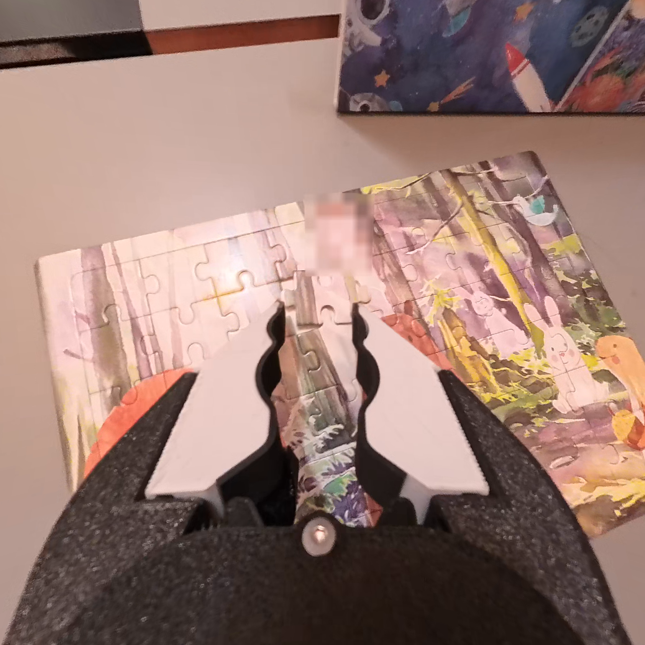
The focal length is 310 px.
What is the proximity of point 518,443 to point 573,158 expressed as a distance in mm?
230

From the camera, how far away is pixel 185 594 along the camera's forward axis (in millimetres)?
43

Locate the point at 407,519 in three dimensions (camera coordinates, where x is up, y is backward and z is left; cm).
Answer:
(-3.7, -5.5, -1.6)

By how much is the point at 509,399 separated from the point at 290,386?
11.7cm

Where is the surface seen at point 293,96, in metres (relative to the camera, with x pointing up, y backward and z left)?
(0.142, -0.204, 0.018)

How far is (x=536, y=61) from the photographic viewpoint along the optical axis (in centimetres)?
18.9

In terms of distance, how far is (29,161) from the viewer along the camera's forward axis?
6.91 inches

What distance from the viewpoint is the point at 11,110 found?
0.601ft

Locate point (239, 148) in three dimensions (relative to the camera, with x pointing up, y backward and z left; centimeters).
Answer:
(10.3, -19.0, 4.9)

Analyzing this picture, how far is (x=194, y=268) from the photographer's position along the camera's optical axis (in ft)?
0.549

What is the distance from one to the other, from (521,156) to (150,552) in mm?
267

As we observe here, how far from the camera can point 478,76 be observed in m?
0.191

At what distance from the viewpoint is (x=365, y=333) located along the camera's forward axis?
115mm

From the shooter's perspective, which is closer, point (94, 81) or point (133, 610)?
point (133, 610)

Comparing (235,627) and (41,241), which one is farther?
(41,241)

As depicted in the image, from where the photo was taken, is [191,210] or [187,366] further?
[191,210]

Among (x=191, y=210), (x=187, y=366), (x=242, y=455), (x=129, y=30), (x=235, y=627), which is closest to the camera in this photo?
(x=235, y=627)

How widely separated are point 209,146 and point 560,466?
26.3cm

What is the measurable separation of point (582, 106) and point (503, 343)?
17.9 cm

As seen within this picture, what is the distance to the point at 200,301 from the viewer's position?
0.163 meters

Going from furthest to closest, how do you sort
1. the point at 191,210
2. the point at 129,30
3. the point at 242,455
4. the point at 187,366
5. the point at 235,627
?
the point at 129,30
the point at 191,210
the point at 187,366
the point at 242,455
the point at 235,627

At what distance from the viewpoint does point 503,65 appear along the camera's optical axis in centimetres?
18.8

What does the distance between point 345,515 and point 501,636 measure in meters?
0.114
